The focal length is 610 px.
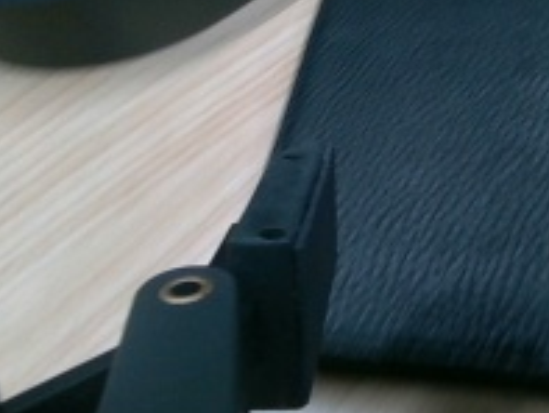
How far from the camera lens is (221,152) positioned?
18.9 centimetres

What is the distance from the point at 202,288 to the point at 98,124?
5.89 inches

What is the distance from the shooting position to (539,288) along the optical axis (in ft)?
0.412

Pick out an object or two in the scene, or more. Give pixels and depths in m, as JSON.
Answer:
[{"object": "flat black textured fabric pouch", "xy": [469, 87], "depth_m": 0.160}]

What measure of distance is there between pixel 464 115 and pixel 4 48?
163mm

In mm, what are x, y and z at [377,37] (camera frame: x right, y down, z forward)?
(31, -51, 180)

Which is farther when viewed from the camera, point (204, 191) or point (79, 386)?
point (204, 191)

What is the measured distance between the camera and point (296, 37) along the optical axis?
0.694ft

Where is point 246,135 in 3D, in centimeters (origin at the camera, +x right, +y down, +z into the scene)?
(-0.8, -2.2, 19.1)

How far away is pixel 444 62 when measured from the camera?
16.7 cm

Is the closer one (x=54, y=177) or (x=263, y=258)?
(x=263, y=258)

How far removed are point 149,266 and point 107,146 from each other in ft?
0.164

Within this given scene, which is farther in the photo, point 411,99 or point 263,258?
point 411,99

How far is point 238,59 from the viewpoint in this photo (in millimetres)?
212

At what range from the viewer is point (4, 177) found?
0.207 metres

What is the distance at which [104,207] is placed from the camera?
18.8cm

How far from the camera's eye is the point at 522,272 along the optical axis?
0.128 m

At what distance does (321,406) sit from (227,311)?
7.9 centimetres
